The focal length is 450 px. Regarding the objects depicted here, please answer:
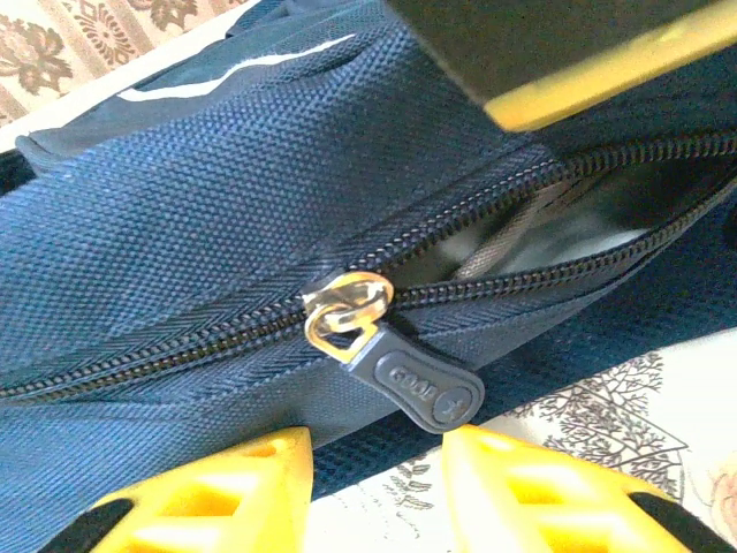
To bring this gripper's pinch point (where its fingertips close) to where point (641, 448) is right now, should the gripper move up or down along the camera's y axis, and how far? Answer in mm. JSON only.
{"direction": "down", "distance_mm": 21}

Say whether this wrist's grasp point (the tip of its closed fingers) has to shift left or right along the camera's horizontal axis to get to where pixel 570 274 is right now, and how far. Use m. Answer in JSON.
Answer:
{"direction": "right", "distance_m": 0.039}

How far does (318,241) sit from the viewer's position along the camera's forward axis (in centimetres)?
6.7

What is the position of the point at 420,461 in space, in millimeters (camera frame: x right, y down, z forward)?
(17, 66, 159)

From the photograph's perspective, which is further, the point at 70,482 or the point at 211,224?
the point at 70,482

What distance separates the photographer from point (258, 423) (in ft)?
0.281

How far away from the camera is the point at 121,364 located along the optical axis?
70mm

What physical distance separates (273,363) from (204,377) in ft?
0.038

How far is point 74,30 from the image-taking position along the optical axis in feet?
1.404

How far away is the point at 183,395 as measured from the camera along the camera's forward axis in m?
0.076

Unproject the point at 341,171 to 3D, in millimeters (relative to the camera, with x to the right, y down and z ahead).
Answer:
(-4, -14, 62)

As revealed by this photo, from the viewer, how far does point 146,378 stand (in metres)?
0.074

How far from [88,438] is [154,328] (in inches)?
1.23

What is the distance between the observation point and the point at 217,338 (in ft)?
0.235

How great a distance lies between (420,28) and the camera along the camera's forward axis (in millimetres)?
32

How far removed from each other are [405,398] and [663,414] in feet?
0.383

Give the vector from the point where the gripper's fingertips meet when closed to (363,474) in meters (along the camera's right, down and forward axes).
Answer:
(-0.004, 0.029, 0.054)

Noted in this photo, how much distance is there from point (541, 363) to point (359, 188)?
0.121 m

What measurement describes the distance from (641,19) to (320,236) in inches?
1.78

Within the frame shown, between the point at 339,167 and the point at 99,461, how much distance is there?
0.229ft

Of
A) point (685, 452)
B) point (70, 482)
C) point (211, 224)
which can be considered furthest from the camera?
point (685, 452)

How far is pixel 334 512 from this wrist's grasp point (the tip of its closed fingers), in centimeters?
7.9

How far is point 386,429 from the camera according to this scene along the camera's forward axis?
0.148 metres

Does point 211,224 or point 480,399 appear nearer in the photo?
point 211,224

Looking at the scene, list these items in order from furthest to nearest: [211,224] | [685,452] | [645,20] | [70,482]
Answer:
[685,452], [70,482], [211,224], [645,20]

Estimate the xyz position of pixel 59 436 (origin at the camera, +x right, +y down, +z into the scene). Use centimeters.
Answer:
(-5.6, 2.9, 8.0)

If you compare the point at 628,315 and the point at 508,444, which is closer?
the point at 508,444
